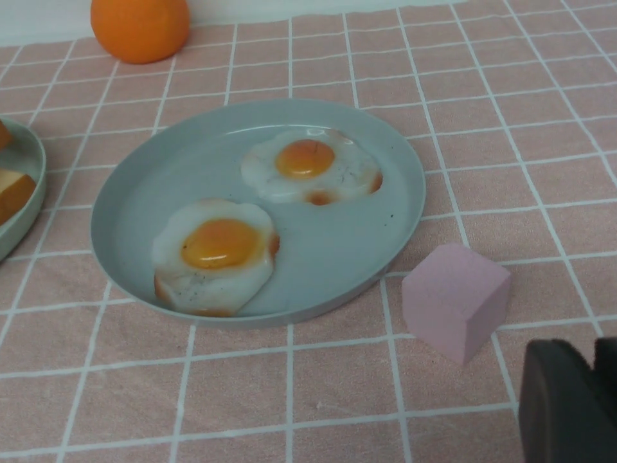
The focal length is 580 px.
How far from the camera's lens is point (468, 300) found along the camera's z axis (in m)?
0.240

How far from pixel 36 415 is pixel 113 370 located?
0.036 m

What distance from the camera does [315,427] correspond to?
0.802 feet

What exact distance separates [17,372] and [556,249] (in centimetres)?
27.3

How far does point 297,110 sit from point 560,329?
22.0 centimetres

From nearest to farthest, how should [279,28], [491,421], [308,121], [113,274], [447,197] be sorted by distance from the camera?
[491,421]
[113,274]
[447,197]
[308,121]
[279,28]

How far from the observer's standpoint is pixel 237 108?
398 millimetres

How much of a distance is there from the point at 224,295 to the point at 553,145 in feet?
0.743

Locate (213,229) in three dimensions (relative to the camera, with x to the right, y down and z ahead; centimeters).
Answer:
(-5.2, -0.1, 32.5)

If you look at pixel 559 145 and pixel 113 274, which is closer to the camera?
pixel 113 274

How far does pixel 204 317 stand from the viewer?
277 mm

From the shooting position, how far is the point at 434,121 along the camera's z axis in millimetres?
396

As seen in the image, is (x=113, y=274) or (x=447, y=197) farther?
(x=447, y=197)

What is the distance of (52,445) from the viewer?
25.4cm

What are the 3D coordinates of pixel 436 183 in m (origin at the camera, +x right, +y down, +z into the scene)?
(0.077, -0.029, 0.349)

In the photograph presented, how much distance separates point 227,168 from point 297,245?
0.283ft

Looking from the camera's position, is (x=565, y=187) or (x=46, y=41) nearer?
(x=565, y=187)

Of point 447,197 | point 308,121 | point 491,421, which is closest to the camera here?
point 491,421

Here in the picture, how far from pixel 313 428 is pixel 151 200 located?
18.0cm

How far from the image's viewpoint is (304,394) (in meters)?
0.256

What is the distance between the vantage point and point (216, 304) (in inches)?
11.39

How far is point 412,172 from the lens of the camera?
0.344 meters

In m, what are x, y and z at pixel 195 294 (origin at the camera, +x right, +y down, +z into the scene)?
(-0.056, 0.032, 0.294)
